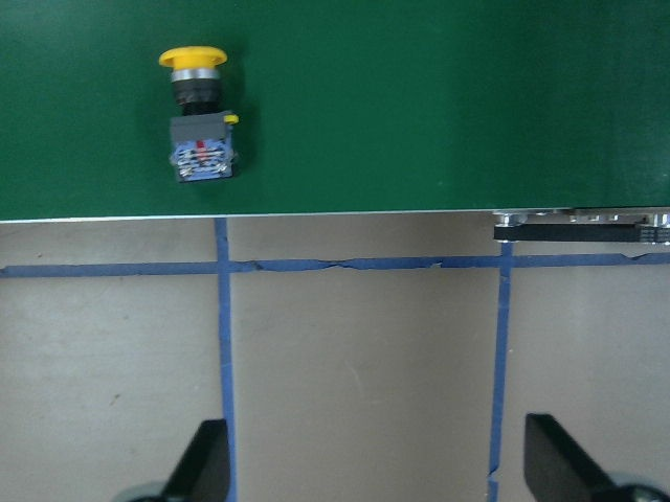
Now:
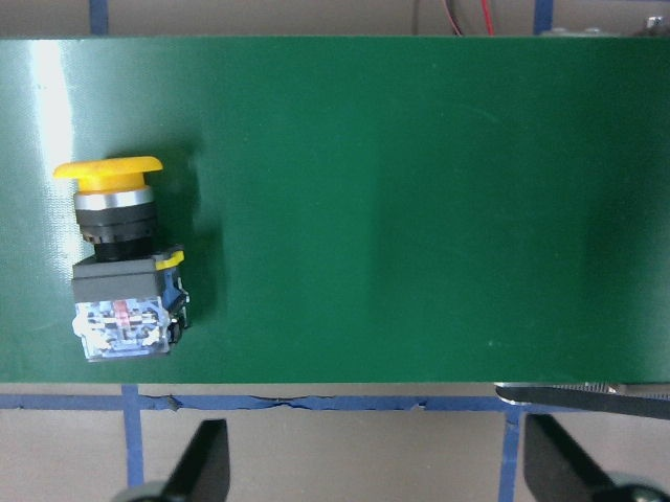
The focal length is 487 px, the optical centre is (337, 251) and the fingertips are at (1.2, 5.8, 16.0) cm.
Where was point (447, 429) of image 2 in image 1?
[458, 282]
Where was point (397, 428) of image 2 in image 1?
[421, 282]
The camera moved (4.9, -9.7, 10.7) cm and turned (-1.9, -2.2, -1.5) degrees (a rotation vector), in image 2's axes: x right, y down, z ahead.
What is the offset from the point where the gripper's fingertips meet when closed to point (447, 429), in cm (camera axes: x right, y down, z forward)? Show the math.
Match in image 1: (458, 282)
Lens distortion: small
Without the rotation = (458, 282) rotated by (1.9, 2.2, 1.5) degrees = (477, 269)
Disparity in y = 269 - 429 = -160 px
Pixels from centre = 269 - 251 = 18 px
Depth = (focal length · move down - pixels from centre · move ahead) / disparity = (487 · (-9.7) - 18 · 10.7) / (-160) = (-4723.9 - 192.6) / (-160) = -4916.5 / (-160) = 30.7 cm
Right of the camera = (x - centre x) · depth / focal length = (447 - 337) · 30.7 / 487 = 6.9 cm
Down from the camera = (y - centre y) · depth / focal length = (429 - 251) · 30.7 / 487 = 11.2 cm
From the fingertips = (right, down, depth) - fingertips = (6.9, 11.2, 30.7) - (1.2, 5.8, 16.0) = (5.7, 5.4, 14.7) cm
Would the fingertips close on that exact spot? no
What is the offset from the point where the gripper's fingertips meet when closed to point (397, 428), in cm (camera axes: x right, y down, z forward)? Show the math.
Match in image 1: (421, 282)
Lens distortion: small
Without the rotation = (421, 282) rotated by (1.9, 2.2, 1.5) degrees = (440, 268)
Disparity in y = 268 - 428 = -160 px
Pixels from centre = 268 - 251 = 17 px
Depth = (focal length · move down - pixels from centre · move ahead) / disparity = (487 · (-9.7) - 17 · 10.7) / (-160) = (-4723.9 - 181.9) / (-160) = -4905.8 / (-160) = 30.7 cm
Right of the camera = (x - centre x) · depth / focal length = (397 - 337) · 30.7 / 487 = 3.8 cm
Down from the camera = (y - centre y) · depth / focal length = (428 - 251) · 30.7 / 487 = 11.2 cm
From the fingertips = (right, down, depth) - fingertips = (3.8, 11.2, 30.7) - (1.2, 5.8, 16.0) = (2.6, 5.4, 14.7) cm
Would the fingertips close on that exact spot? no
